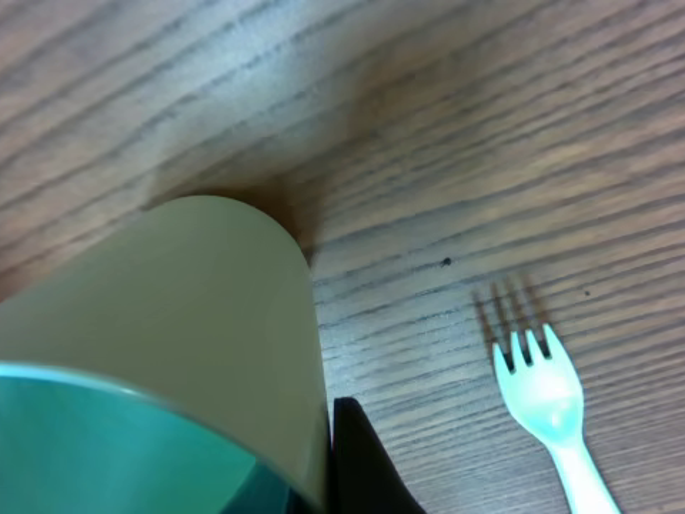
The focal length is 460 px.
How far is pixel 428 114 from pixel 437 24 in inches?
0.86

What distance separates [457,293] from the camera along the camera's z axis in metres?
0.150

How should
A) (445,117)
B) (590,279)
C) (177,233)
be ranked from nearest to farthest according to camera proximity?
(177,233)
(445,117)
(590,279)

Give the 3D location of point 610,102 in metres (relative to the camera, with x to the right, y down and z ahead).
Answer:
(0.071, -0.041, 0.125)

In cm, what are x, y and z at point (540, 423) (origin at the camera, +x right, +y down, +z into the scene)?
(6.8, 5.7, 16.3)

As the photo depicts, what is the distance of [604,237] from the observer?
142 mm

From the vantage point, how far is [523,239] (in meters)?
0.142

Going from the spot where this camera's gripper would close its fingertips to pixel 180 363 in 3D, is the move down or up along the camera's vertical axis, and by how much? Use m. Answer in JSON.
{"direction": "up", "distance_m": 0.020}

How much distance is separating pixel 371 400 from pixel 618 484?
4.27 inches

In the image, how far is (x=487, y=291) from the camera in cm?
15.0

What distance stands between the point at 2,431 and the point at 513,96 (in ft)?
0.469

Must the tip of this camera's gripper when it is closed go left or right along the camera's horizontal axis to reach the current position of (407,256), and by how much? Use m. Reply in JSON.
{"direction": "right", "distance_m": 0.025}

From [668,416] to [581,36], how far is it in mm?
139

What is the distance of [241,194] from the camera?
13.4cm

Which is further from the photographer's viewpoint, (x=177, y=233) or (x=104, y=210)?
(x=104, y=210)

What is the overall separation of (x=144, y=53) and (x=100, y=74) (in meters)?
0.014

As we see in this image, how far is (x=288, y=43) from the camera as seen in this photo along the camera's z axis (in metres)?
0.118

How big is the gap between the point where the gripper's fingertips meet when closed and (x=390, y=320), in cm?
6.4

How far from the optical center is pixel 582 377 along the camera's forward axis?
0.165m

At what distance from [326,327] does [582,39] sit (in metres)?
0.109

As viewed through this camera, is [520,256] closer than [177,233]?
No

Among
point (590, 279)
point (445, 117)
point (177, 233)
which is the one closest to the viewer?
point (177, 233)

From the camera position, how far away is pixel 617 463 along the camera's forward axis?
0.183 metres

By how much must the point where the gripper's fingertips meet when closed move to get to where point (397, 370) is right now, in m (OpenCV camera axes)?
(0.024, 0.005, 0.068)

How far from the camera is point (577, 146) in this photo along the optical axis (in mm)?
130

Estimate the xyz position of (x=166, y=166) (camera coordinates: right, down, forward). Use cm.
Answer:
(-5.1, -2.6, 13.1)
